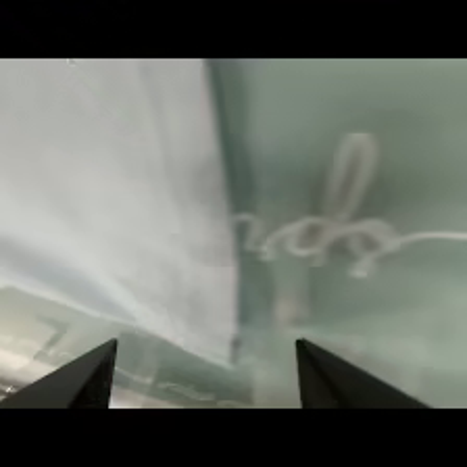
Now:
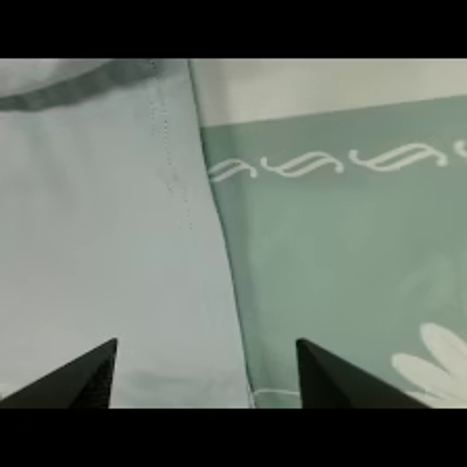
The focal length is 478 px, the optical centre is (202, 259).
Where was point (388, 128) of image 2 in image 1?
out of view
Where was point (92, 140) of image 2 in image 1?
out of view
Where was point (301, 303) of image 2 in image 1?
out of view
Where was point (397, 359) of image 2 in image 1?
out of view
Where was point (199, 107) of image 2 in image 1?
out of view
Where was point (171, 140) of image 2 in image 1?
out of view
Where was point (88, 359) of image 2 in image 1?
on the gripper
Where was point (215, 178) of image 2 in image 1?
out of view
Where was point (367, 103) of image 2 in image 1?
out of view
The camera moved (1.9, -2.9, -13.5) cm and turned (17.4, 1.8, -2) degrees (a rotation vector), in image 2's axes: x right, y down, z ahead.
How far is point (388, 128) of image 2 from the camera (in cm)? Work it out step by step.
In image 1: out of view, so can't triangulate
Depth by eye: about 17.8 cm
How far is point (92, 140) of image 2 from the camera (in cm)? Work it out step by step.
In image 1: out of view, so can't triangulate
Depth by eye: about 23.8 cm
